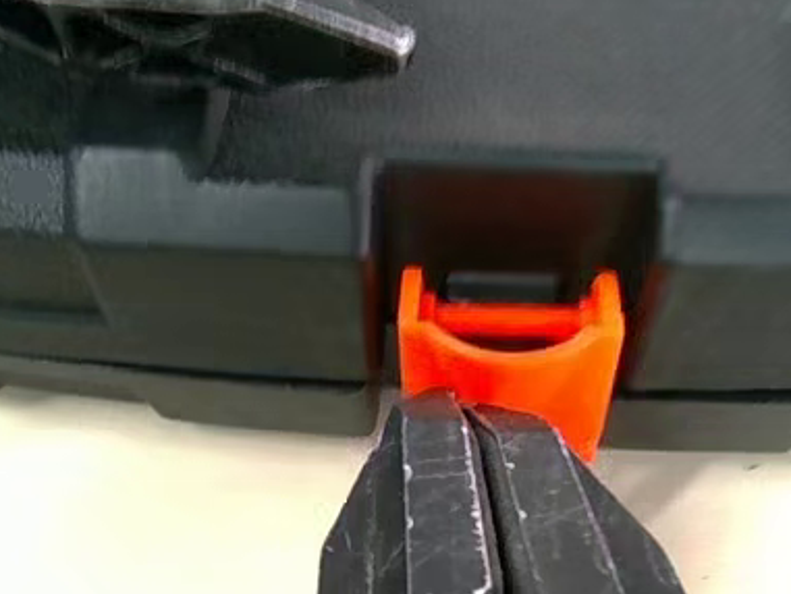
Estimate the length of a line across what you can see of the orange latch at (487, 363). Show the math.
Actual size ~ 2.6 cm
Edge pixels: (402, 362), (618, 366)
Size in the image = sqrt((618 - 402)**2 + (366 - 362)**2) = 216 px
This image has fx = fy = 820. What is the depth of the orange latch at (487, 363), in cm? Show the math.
Distance from the camera = focal length * actual size / size in the image = 820 * 2.6 / 216 = 9.9 cm
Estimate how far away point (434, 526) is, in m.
0.068
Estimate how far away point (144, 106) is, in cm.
10.3
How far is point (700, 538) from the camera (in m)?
0.136
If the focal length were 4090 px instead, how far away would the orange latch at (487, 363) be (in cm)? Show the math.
Distance from the camera = focal length * actual size / size in the image = 4090 * 2.6 / 216 = 49.2 cm
